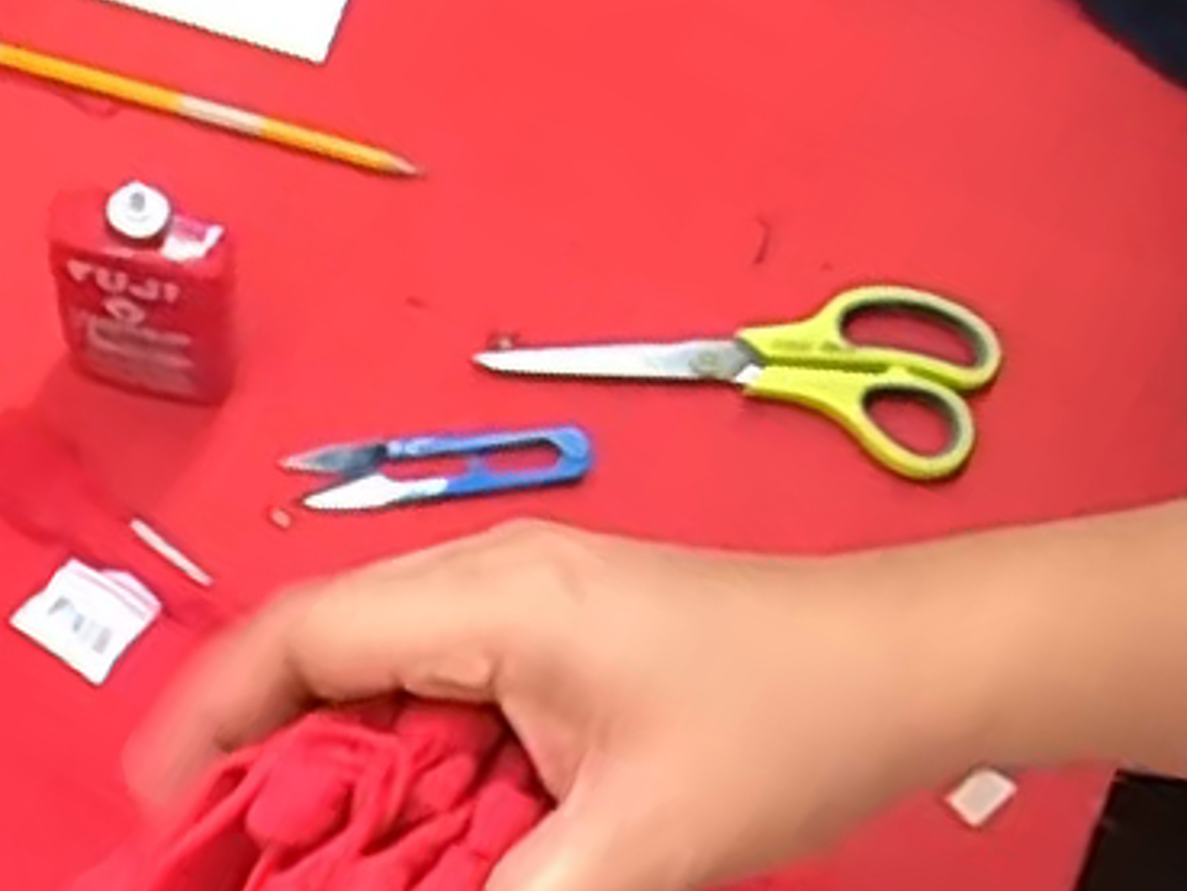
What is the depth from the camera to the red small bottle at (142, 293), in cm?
60.6
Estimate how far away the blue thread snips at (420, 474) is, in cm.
65.6
